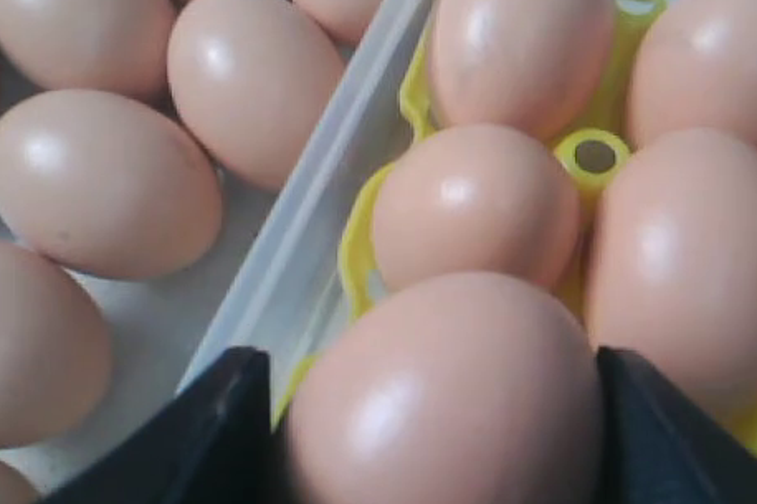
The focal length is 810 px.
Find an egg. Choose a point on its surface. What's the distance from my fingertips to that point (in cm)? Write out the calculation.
Where the fingertips would meet: at (435, 405), depth ~ 12.0 cm
Egg: at (438, 438), depth ~ 9.4 cm
Ahead = object depth - fingertip depth = 9.4 - 12.0 = -2.6 cm
Right of the fingertips ~ 0.0 cm
Down from the fingertips ~ -0.3 cm
Total distance = sqrt(ahead**2 + right**2 + down**2) = sqrt((-2.6)**2 + 0.0**2 + (-0.3)**2) = 2.6 cm
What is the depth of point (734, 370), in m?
0.144
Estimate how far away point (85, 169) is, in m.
0.181
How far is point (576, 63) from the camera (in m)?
0.176
